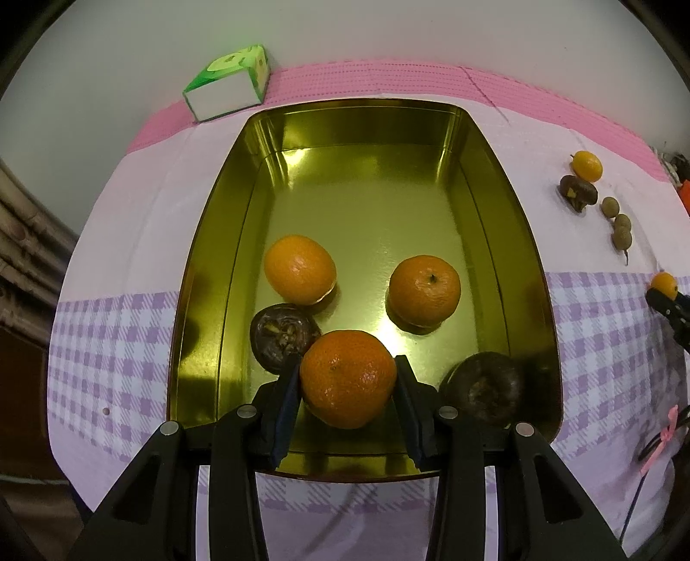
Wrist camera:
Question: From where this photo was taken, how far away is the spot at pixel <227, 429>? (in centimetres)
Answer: 6.6 centimetres

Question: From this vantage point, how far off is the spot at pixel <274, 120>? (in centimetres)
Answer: 17.9 centimetres

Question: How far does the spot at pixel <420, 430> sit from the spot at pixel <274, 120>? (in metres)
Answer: 0.228 metres

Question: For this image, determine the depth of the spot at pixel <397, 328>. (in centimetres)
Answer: 14.7 centimetres

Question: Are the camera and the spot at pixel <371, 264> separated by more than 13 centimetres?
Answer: yes

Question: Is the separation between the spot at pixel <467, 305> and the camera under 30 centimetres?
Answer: yes

